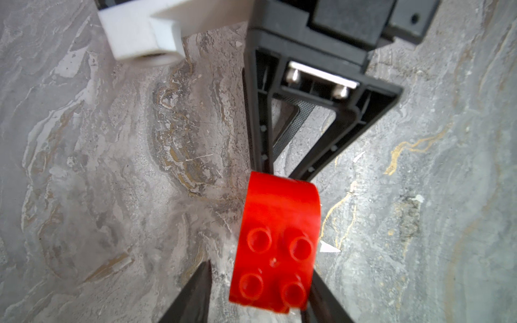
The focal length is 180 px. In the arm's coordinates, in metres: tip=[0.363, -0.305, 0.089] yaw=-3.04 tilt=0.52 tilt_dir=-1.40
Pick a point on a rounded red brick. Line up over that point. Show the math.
Rounded red brick: pixel (275, 240)
Spot straight below the gripper: (254, 267)
Gap right in the picture ≈ 0.010 m
Gap up in the picture ≈ 0.022 m
Picture right, in the arm's axes = (cos(yaw), sin(yaw)) = (cos(-3.04), sin(-3.04)) = (-0.995, -0.101)
Picture up, in the arm's axes = (-sin(yaw), cos(yaw)) = (0.101, -0.995)
Move = gap right * picture right + gap up * picture up = 0.010 * (-0.995, -0.101) + 0.022 * (0.101, -0.995) = (-0.008, -0.023) m
Goal = tip + move = (0.363, -0.305) + (-0.008, -0.023) = (0.355, -0.328) m
Length of the move = sqrt((-0.008)^2 + (-0.023)^2) = 0.024 m
Lined up before moving (within 0.02 m)? 0.024 >= 0.02, so no
